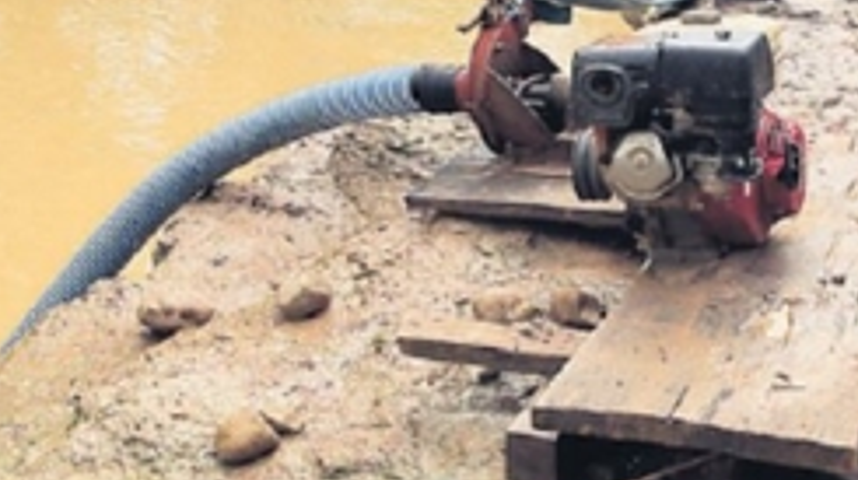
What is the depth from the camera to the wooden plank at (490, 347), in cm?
223.8
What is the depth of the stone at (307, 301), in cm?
278.1
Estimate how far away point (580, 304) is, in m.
2.455
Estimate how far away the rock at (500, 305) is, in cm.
254.1
